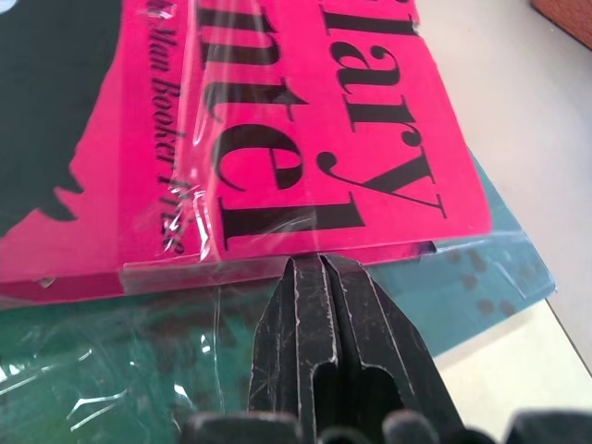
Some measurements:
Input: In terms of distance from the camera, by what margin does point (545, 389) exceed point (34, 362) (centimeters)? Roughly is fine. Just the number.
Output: 6
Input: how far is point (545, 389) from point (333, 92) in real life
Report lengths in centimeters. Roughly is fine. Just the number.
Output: 15
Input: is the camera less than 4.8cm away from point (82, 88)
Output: No
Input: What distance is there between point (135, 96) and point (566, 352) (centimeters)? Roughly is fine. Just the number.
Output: 21
